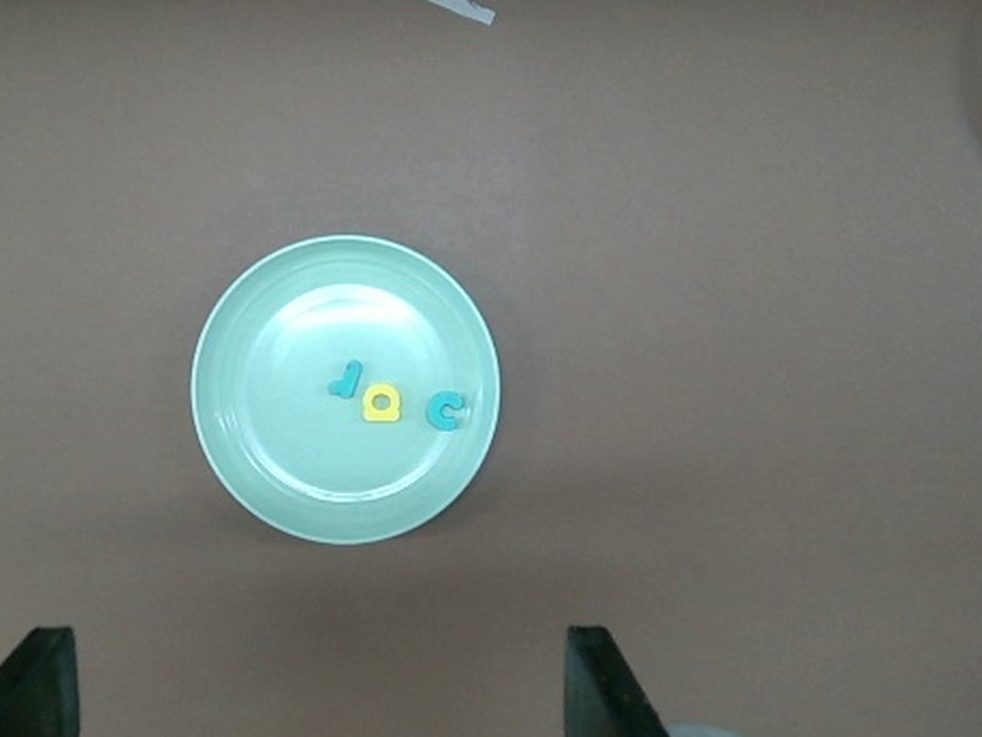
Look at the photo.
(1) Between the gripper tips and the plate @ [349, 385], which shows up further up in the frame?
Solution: The plate @ [349, 385] is further up in the frame.
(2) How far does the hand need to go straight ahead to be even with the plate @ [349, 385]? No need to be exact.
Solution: The plate @ [349, 385] is 15 in ahead.
